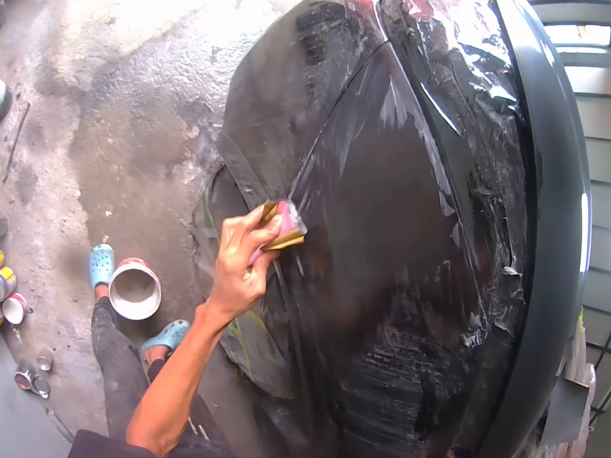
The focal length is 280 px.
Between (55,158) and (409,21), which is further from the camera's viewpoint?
(55,158)

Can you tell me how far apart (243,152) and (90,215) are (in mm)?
777

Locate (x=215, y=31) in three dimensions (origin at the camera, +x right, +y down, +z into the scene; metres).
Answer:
(-0.394, -0.880, 0.962)

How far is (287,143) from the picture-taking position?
36.6 centimetres

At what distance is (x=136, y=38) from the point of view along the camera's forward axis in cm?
76.7

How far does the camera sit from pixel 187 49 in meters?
0.926

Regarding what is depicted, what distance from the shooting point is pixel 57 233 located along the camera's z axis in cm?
73.9

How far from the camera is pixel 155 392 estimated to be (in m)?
0.289

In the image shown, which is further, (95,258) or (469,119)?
(95,258)

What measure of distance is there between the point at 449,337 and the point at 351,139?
23.8 cm

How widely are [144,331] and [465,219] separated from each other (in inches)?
46.46

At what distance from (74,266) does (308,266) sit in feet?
3.304

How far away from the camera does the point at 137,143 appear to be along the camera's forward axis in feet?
2.945

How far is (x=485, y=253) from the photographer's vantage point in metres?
0.226

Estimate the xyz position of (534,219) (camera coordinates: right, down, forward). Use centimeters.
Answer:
(22.9, -1.0, 20.8)

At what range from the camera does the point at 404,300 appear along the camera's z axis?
27.4cm

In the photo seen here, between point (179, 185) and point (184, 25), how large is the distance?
71.6 cm

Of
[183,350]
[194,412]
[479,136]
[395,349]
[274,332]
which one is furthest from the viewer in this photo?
[194,412]

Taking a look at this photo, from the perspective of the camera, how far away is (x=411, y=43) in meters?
0.237

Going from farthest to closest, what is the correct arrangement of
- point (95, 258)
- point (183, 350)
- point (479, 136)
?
1. point (95, 258)
2. point (183, 350)
3. point (479, 136)

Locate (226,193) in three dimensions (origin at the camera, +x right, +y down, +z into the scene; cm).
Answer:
(-19.2, -8.6, 66.1)

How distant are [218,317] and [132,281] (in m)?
0.799

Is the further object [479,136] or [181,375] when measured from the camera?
[181,375]
